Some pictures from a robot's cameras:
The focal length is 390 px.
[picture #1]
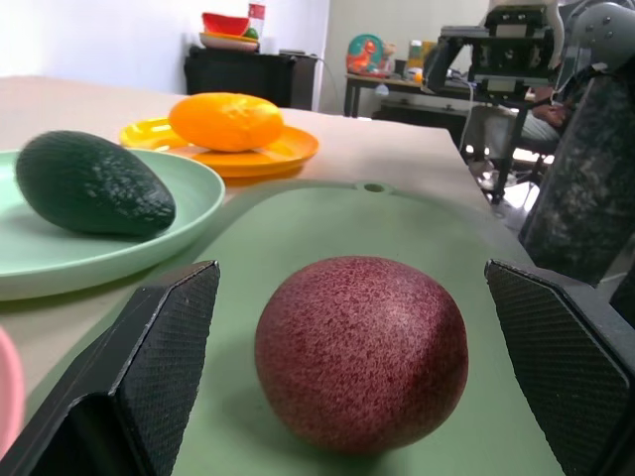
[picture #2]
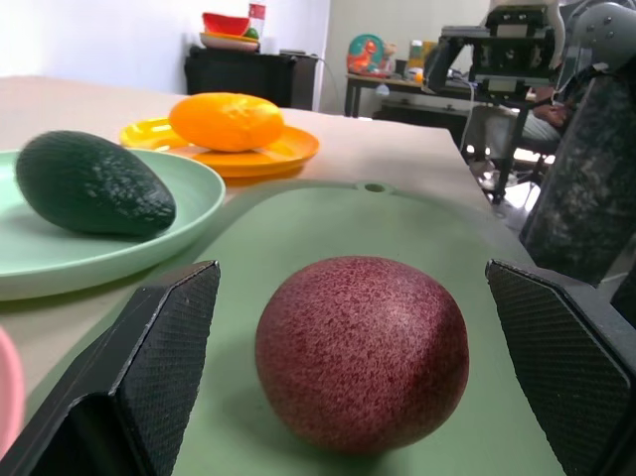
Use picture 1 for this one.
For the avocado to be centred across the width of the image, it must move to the right.
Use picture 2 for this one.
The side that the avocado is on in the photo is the left.
